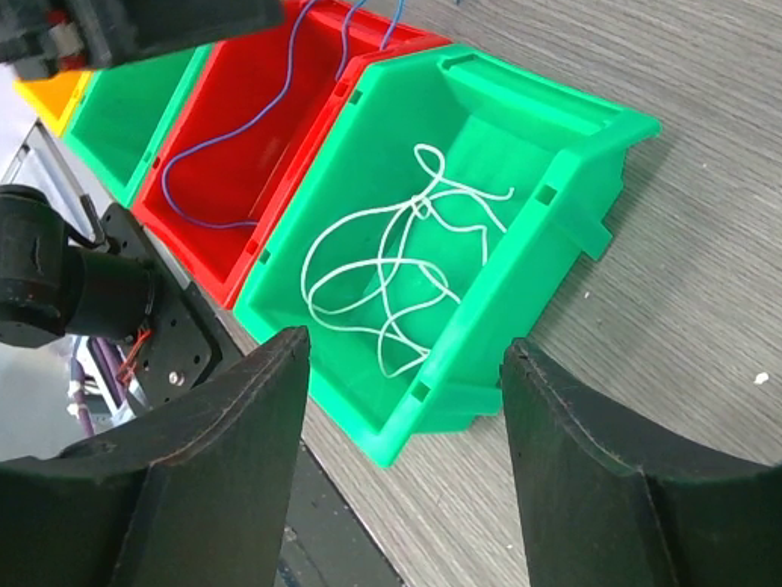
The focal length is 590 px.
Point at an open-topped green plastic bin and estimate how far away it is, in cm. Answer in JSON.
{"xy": [510, 129], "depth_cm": 30.9}
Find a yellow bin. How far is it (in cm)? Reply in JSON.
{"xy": [56, 96], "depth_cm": 47.2}
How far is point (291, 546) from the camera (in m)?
0.34
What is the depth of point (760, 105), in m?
0.26
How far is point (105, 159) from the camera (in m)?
0.40
